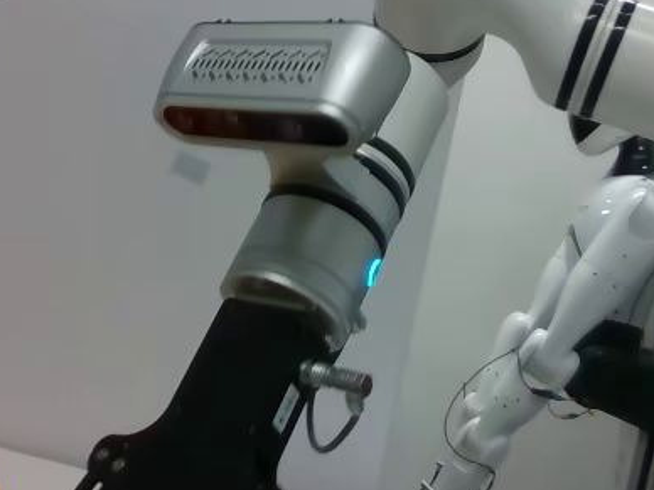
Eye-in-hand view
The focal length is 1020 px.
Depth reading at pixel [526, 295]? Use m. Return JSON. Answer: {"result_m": 2.64}
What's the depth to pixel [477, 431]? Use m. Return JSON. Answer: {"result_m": 1.97}
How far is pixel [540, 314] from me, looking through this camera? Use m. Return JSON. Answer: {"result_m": 2.19}
